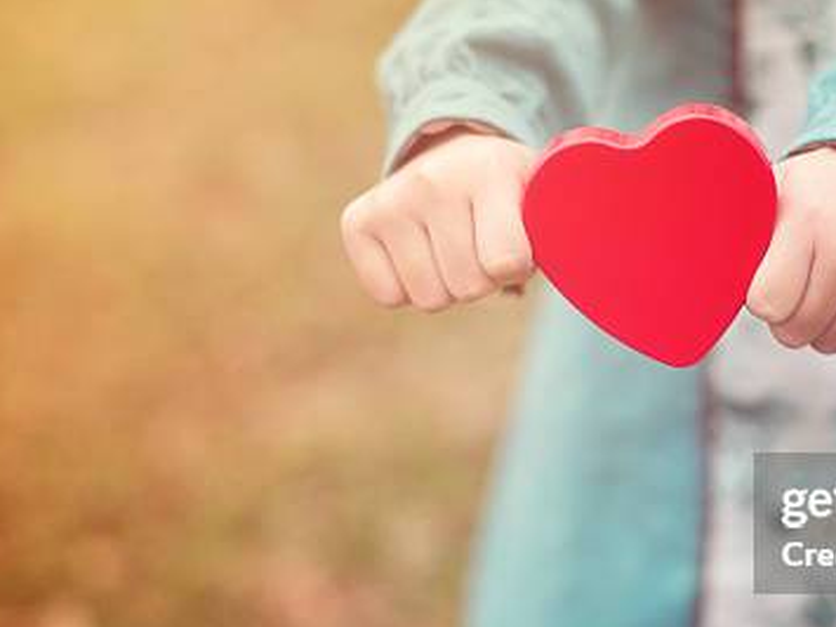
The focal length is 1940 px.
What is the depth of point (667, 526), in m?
0.971
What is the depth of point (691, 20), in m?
0.870
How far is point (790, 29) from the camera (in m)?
0.859
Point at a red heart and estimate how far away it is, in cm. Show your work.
Location: (655, 227)
Edges: (542, 269), (773, 182)
Size in pixels = √((773 − 542)² + (269 − 182)²) = 247 px
True size ≈ 8.5 cm
Distance from the camera = focal length × true size ÷ size in pixels = 1940 × 8.5 ÷ 247 = 66.8 cm
